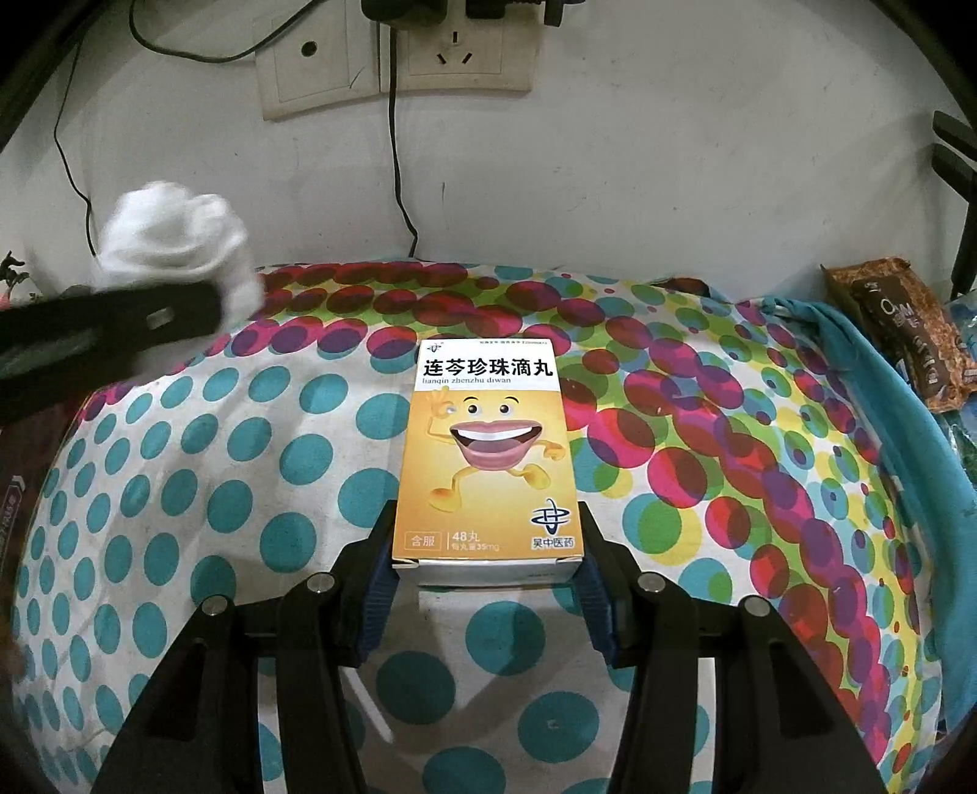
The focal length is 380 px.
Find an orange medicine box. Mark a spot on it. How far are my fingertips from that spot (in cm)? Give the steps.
Where the fingertips would meet: at (490, 517), depth: about 12.9 cm
Orange medicine box: at (486, 502), depth: about 10.2 cm
Forward = object depth - fingertip depth = 10.2 - 12.9 = -2.7 cm
Right of the fingertips: about -0.1 cm
Down from the fingertips: about -1.2 cm
Total distance = sqrt(forward^2 + right^2 + down^2) = sqrt((-2.7)^2 + (-0.1)^2 + (-1.2)^2) = 3.0 cm
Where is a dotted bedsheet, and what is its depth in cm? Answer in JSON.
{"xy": [727, 456], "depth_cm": 14.3}
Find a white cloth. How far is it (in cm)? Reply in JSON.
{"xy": [212, 235], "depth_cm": 8.4}
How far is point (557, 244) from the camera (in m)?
0.224
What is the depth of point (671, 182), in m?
0.177
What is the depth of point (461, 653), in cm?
9.8
